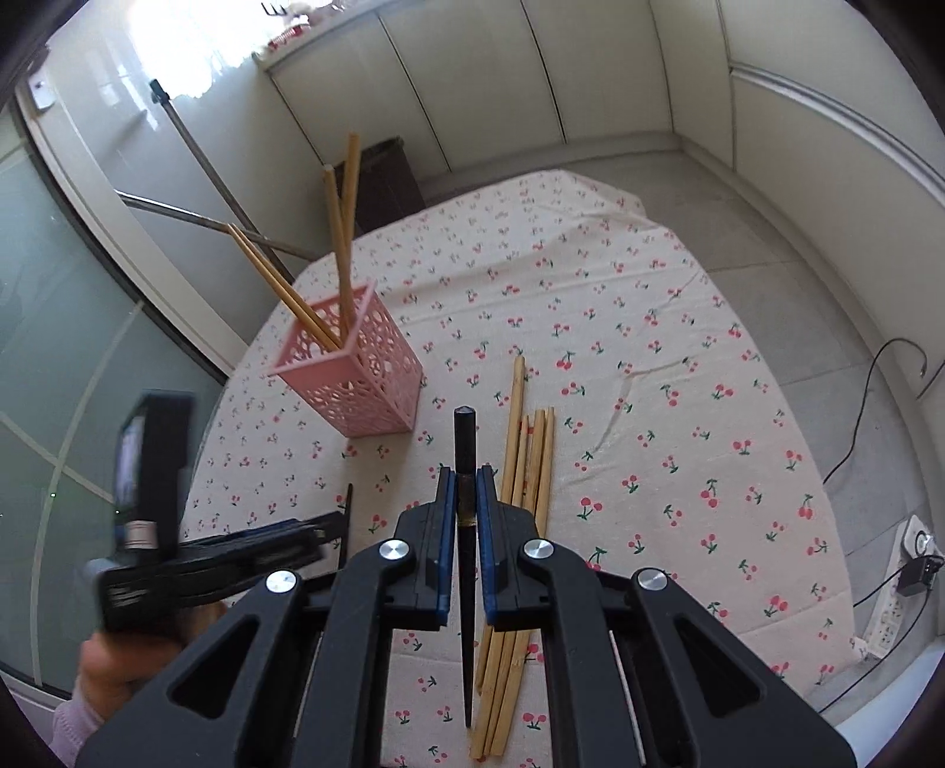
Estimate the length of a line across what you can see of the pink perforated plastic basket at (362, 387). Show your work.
True size ≈ 9.4 cm
Edge pixels: (306, 401), (408, 344)
Size in the image = √((408 - 306)² + (401 - 344)²) = 117 px
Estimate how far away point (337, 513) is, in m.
0.23
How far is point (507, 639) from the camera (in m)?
0.17
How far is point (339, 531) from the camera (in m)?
0.23
